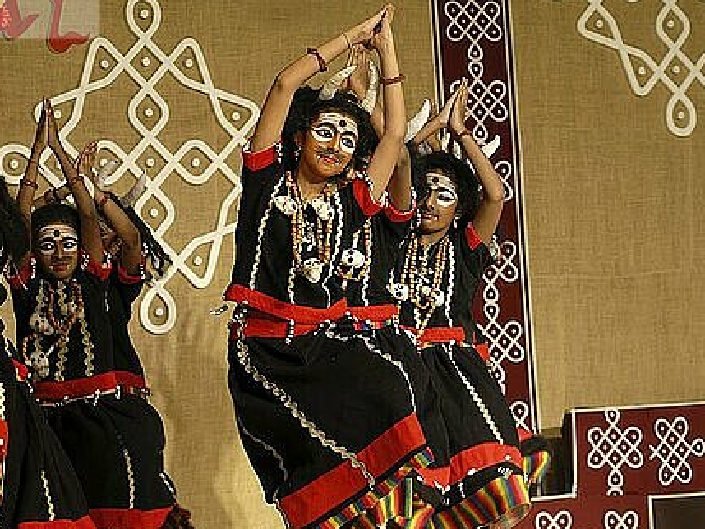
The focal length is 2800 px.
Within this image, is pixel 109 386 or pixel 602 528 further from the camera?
pixel 602 528

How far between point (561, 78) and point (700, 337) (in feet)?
3.74

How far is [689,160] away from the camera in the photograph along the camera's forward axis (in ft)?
35.7

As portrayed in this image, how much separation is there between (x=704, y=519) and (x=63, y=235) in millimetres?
3013

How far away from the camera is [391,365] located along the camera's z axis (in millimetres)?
7404

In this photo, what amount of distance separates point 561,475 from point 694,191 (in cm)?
131

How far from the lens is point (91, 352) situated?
8426 mm

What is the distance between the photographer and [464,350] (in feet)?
28.6

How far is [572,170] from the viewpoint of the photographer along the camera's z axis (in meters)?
10.6

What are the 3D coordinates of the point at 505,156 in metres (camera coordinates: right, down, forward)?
(0.57, -0.40, 10.47)

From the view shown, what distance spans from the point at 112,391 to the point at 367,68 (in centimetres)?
130

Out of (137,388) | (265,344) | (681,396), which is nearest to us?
(265,344)

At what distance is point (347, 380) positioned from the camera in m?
7.25

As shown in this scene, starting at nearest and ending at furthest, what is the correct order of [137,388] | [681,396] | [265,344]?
[265,344] → [137,388] → [681,396]

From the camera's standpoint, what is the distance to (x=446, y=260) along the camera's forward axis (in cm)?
870

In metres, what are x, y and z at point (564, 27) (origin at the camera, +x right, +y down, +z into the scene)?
(0.81, -0.91, 10.72)

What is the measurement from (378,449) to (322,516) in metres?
0.22

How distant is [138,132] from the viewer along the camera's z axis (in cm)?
984

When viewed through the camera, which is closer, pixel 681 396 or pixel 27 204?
pixel 27 204

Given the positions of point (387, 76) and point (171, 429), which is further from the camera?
point (171, 429)

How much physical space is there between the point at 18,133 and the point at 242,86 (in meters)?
0.92

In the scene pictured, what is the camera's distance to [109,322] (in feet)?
28.1

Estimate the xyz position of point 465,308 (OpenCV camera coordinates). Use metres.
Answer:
(0.36, 0.14, 8.84)
